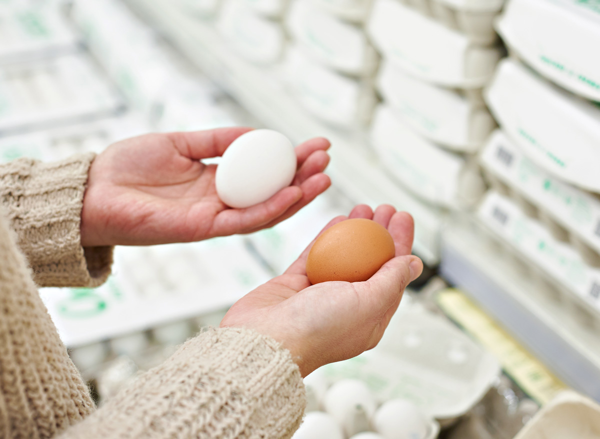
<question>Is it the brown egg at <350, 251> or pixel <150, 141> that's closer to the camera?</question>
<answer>The brown egg at <350, 251>.</answer>
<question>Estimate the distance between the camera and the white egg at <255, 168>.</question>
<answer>55.0 cm.</answer>
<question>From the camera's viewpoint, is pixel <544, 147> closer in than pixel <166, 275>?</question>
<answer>Yep.</answer>
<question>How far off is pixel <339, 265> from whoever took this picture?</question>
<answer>49.4 cm.</answer>
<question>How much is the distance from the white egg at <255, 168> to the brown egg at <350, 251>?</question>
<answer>9.8 cm.</answer>
